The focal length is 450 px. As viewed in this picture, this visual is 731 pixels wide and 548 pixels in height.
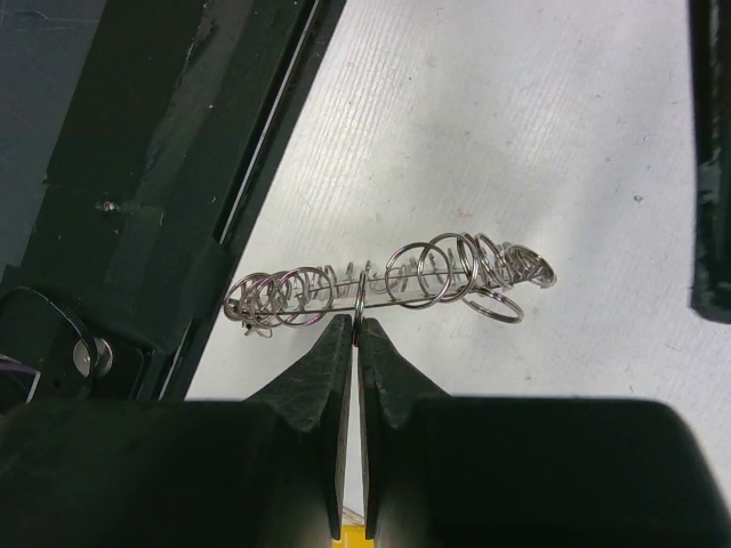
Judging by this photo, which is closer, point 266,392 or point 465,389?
point 266,392

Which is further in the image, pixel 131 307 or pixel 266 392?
pixel 131 307

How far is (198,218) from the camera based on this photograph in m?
0.31

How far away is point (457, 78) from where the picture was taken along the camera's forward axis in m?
0.29

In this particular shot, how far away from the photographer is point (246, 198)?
30.9 cm

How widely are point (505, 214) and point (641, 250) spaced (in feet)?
0.29

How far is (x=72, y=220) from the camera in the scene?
31.8 centimetres

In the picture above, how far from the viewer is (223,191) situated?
30.8cm

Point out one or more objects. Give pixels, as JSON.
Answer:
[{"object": "keyring", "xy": [388, 280]}]

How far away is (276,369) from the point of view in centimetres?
30.8

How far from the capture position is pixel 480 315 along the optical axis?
291 mm

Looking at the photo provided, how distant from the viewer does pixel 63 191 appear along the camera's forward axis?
0.32 meters

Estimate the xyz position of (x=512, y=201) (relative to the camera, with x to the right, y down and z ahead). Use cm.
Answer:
(9.5, -4.5, 28.7)

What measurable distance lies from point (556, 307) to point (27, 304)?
14.50 inches

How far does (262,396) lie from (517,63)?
279 mm

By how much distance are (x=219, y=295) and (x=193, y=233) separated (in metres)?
0.05

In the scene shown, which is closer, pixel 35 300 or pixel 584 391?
pixel 584 391

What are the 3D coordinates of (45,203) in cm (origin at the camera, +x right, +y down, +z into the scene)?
(-22.9, -4.9, 32.0)
